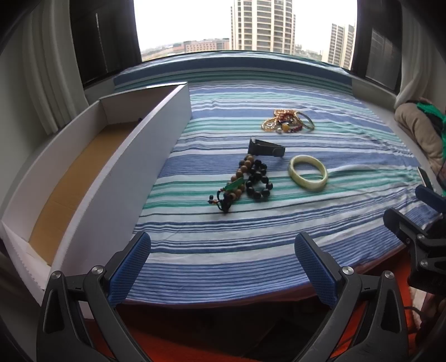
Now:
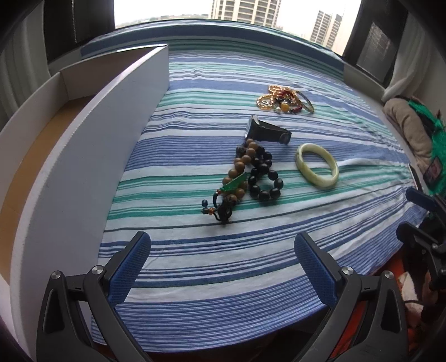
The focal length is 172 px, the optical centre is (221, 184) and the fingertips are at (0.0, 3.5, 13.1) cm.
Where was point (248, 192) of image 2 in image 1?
[245, 192]
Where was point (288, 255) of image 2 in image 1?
[273, 238]
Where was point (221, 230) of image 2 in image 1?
[222, 217]
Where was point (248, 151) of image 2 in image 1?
[246, 162]
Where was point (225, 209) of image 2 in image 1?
[226, 203]
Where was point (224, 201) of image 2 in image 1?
[225, 196]
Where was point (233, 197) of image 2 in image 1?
[232, 194]
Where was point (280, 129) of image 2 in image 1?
[274, 145]
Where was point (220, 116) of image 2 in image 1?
[230, 139]
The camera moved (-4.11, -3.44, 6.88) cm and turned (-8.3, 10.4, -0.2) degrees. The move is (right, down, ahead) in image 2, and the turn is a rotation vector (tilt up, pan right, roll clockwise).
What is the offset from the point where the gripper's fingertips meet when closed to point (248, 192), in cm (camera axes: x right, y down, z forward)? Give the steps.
Match in image 1: (245, 192)
Lens distortion: small
Without the rotation = (245, 192) rotated by (8.3, -10.4, 0.2) degrees = (214, 167)
Parallax in x = 214 − 248 = -34 px
Pixels from centre = 214 − 221 = -7 px
Depth = (focal length × move right − pixels from centre × move ahead) ÷ parallax = (172 × (-4.11) − (-7) × 6.88) ÷ (-34) = (-706.92 − (-48.16)) ÷ (-34) = -658.76 ÷ (-34) = 19.4 cm
Right of the camera = (x − centre x) × depth ÷ focal length = (248 − 221) × 19.4 ÷ 172 = 3.0 cm
Down from the camera = (y − centre y) × depth ÷ focal length = (192 − 184) × 19.4 ÷ 172 = 0.9 cm
From the fingertips = (right, down, depth) − fingertips = (3.0, 0.9, 19.4) − (0.0, 3.5, 13.1) = (3.0, -2.6, 6.3) cm
Between the fingers? no
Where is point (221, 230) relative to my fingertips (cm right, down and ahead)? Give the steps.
Match in image 1: (222, 217)
Lens distortion: small
Without the rotation = (222, 217) rotated by (8.3, -10.4, 0.2) degrees = (191, 192)
Parallax in y = 192 − 230 = -38 px
Pixels from centre = 192 − 184 = 8 px
Depth = (focal length × move down − pixels from centre × move ahead) ÷ parallax = (172 × (-3.44) − 8 × 6.88) ÷ (-38) = (-591.68 − 55.04) ÷ (-38) = -646.72 ÷ (-38) = 17.0 cm
Right of the camera = (x − centre x) × depth ÷ focal length = (221 − 221) × 17.0 ÷ 172 = 0.0 cm
Down from the camera = (y − centre y) × depth ÷ focal length = (230 − 184) × 17.0 ÷ 172 = 4.5 cm
From the fingertips = (right, down, depth) − fingertips = (0.0, 4.5, 17.0) − (0.0, 3.5, 13.1) = (0.0, 1.0, 3.9) cm
Between the fingers? no
